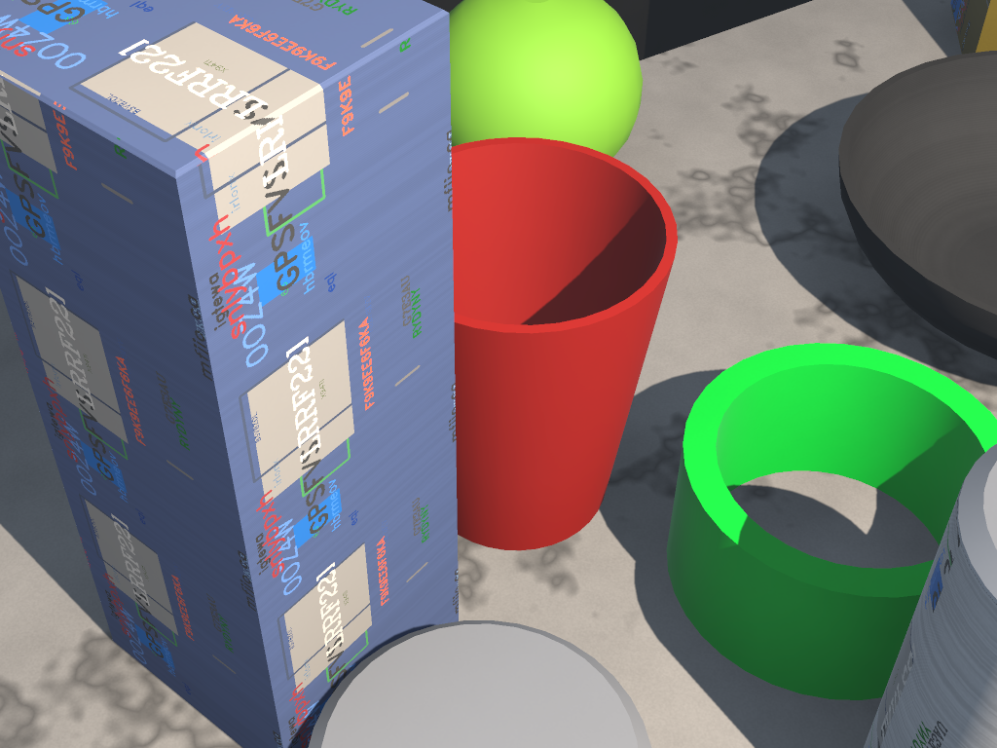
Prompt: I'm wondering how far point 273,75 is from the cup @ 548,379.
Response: Roughly 13.4 centimeters.

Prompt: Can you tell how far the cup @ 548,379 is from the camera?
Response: 35.8 centimeters.

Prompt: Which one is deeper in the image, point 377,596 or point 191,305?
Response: Looks like point 377,596.

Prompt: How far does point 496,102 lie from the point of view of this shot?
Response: Depth: 49.8 centimeters.

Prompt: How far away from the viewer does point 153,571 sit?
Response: It's roughly 34.1 centimeters from the lens.

